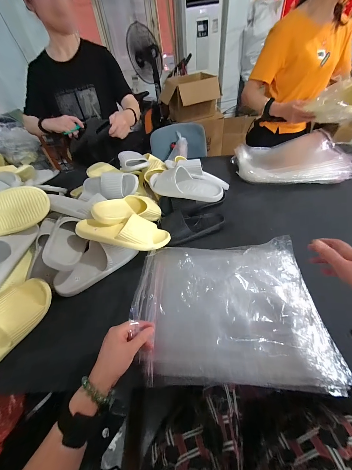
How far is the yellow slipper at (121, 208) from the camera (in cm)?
61.2
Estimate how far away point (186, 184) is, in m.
0.60
